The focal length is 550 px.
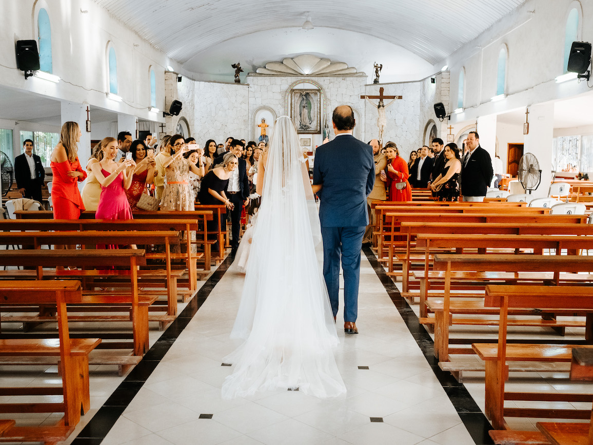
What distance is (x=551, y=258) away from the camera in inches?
123

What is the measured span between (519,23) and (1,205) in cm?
1008

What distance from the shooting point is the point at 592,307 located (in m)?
2.53

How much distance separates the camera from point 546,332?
4.27m

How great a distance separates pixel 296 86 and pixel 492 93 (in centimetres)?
833

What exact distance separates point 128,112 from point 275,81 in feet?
25.6

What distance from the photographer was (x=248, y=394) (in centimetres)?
310

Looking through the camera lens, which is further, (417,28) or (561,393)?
(417,28)

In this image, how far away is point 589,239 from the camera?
3803 mm

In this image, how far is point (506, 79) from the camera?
12009mm

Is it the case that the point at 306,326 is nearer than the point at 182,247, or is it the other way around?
the point at 306,326

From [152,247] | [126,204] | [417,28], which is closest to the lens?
[126,204]

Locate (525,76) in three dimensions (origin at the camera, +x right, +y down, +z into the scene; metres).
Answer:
(4.57, -2.91, 10.96)

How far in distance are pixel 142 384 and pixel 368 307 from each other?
92.6 inches

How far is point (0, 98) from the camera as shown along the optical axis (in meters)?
9.90

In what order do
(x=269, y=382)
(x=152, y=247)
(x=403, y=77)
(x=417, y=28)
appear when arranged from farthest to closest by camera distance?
(x=403, y=77) > (x=417, y=28) > (x=152, y=247) > (x=269, y=382)

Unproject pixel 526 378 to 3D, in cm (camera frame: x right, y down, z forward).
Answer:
(140, 95, 335)

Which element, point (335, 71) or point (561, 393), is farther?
point (335, 71)

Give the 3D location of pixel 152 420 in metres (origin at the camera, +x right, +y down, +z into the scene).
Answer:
(-0.74, 1.01, 2.82)

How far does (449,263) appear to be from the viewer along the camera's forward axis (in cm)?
333

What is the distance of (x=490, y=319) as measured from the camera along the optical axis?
4343 millimetres

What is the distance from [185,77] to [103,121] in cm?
303

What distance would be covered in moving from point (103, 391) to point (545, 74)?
9.55 meters
